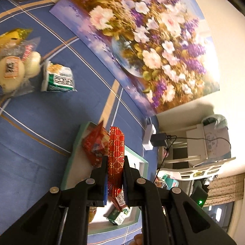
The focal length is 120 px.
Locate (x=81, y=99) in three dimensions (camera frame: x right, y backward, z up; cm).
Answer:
(-9.3, -24.7, 5.2)

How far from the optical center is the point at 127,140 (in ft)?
1.24

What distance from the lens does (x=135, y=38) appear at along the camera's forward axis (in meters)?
0.28

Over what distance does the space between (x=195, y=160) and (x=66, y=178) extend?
2.081 ft

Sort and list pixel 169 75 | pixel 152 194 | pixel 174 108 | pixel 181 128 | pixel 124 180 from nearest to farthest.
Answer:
pixel 152 194, pixel 124 180, pixel 169 75, pixel 174 108, pixel 181 128

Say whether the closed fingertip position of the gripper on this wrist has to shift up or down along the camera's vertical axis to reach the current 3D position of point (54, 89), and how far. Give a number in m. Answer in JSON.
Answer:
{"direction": "up", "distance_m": 0.105}

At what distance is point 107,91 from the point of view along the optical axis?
0.34 meters

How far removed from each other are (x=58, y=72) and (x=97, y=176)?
0.19 meters

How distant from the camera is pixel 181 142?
2.883ft

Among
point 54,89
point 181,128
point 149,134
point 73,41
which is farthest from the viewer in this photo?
point 181,128

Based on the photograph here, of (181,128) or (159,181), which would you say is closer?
(159,181)

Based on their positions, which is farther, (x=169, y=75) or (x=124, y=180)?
(x=169, y=75)

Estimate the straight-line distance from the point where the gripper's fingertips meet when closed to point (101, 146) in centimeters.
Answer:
7.5

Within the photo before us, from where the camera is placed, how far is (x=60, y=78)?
0.18 meters

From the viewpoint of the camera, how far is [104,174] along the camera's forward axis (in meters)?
0.08

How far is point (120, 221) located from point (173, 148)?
0.86m

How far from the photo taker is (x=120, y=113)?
370 millimetres

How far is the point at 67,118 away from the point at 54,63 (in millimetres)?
130

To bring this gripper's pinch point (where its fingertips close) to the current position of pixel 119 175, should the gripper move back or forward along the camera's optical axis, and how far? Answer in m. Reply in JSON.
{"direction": "back", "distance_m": 0.037}

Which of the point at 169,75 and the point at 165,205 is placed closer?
the point at 165,205

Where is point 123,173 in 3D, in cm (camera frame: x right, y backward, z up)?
(0.1, -9.2, -4.3)

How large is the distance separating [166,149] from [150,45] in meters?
0.73

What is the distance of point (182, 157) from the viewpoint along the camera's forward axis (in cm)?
85.9

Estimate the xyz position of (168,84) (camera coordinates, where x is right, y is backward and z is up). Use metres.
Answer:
(0.172, -0.392, 0.144)

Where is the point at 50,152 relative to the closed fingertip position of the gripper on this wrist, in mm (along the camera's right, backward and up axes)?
(-113, -39, -7)

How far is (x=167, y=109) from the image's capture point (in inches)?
19.26

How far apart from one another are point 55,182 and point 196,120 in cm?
73.8
